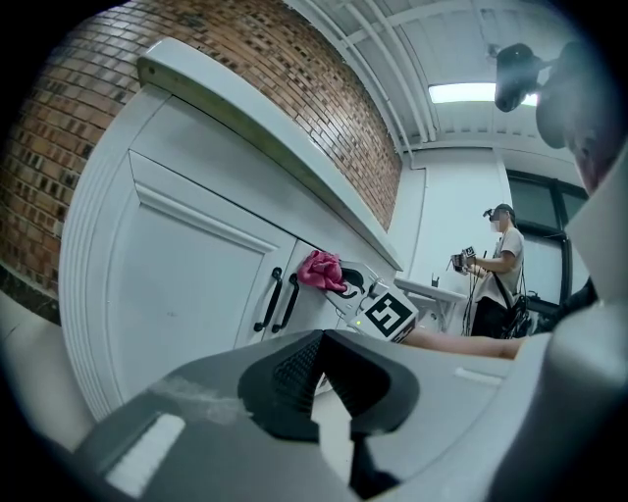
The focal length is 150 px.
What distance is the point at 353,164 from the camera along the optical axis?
1067mm

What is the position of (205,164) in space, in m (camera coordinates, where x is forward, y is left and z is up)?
(0.146, 0.143, 0.114)

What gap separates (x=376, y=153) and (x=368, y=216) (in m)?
1.398

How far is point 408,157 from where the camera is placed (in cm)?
185.5

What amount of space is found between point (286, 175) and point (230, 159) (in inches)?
3.61

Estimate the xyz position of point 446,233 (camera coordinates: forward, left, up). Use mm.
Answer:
(1334, -1434, 211)

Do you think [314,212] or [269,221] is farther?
[314,212]

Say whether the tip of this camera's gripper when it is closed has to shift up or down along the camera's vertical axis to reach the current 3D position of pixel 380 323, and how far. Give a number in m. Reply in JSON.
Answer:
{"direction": "down", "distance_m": 0.048}

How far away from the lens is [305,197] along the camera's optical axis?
0.870 ft

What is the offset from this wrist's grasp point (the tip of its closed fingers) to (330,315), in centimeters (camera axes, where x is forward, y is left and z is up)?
(27.7, -2.6, -11.8)

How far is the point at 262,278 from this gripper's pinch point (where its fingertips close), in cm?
16.3

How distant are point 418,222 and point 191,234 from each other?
199.5 centimetres

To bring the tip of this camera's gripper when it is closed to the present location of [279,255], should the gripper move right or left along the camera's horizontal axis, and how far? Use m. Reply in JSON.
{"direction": "left", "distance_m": 0.075}

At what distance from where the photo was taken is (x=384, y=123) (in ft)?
4.425

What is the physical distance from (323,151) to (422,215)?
1.433 m

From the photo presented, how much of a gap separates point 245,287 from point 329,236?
199 mm

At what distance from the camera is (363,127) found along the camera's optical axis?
1.083m

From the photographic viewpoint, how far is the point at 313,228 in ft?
0.960

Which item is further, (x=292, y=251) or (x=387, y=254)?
(x=387, y=254)

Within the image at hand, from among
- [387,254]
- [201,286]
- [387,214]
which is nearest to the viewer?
[201,286]

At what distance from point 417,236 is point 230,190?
1859 mm

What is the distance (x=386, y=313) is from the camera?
0.644 ft

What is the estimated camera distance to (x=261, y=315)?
24.3cm

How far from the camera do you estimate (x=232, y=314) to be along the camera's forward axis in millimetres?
210

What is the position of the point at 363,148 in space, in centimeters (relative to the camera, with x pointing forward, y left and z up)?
(112.5, -40.6, 92.6)

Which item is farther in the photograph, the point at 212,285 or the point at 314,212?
the point at 314,212

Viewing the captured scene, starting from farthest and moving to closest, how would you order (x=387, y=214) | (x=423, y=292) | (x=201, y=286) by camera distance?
(x=387, y=214), (x=423, y=292), (x=201, y=286)
